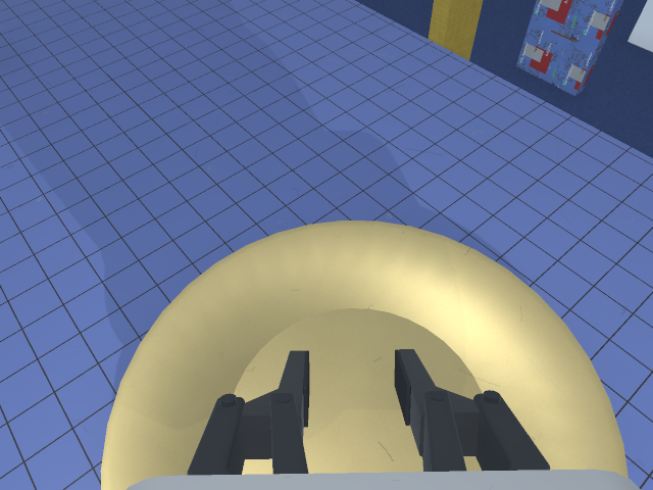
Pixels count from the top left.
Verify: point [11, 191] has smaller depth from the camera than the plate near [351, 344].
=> no
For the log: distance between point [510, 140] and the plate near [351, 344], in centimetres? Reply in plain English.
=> The actual distance between point [510, 140] and the plate near [351, 344] is close to 14.8 centimetres.
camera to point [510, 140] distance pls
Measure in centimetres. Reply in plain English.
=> From the viewpoint of this photo, point [510, 140] is 25.9 centimetres away.
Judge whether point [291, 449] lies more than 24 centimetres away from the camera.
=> no
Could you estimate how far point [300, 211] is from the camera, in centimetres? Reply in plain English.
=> Relative to the camera, point [300, 211] sits at a depth of 23.2 centimetres.
